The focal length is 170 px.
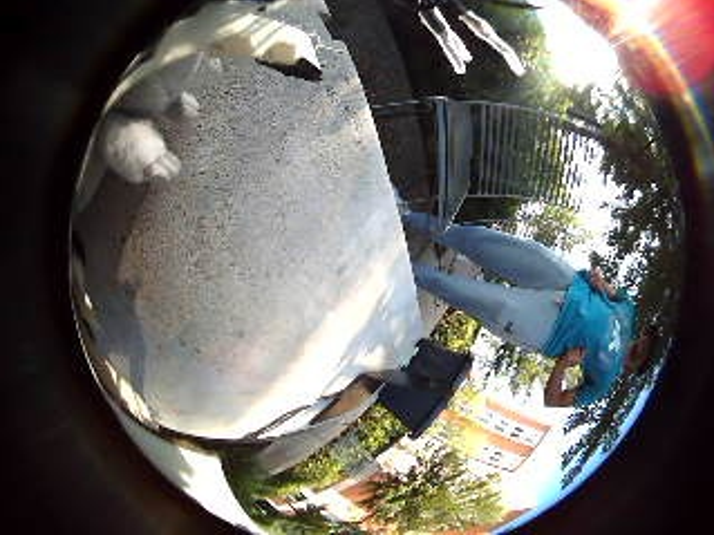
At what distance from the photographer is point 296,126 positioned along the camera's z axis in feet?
0.337

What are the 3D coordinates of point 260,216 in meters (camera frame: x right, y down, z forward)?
(-0.078, -0.039, 0.121)

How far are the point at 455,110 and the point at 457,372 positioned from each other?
3.412 ft

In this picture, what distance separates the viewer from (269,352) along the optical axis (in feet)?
0.606

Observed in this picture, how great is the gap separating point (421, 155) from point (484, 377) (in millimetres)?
6397

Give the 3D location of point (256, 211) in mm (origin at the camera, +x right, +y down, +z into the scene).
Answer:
(-80, -41, 117)

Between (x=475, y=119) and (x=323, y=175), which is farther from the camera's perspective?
(x=475, y=119)

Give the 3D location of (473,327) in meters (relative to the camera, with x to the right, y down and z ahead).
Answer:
(2.842, 1.603, 3.545)

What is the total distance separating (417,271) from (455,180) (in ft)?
1.510

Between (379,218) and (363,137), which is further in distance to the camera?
(379,218)

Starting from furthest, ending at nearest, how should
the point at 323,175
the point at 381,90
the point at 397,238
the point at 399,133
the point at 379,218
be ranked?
the point at 399,133, the point at 381,90, the point at 397,238, the point at 379,218, the point at 323,175

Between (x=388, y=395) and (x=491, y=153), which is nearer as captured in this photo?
(x=491, y=153)

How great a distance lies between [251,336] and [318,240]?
12.6cm

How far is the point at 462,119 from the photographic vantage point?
0.373 meters

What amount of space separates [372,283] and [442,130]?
0.415 m

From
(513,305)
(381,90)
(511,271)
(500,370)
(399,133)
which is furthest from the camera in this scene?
(500,370)

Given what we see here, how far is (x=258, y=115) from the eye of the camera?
8.0 centimetres

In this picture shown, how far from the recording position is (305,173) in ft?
0.424

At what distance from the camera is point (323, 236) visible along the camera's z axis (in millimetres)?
173

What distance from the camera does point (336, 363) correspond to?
12.32 inches

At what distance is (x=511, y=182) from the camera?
22.78 inches

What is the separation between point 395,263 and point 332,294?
14.0 centimetres

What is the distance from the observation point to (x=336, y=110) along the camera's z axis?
115mm
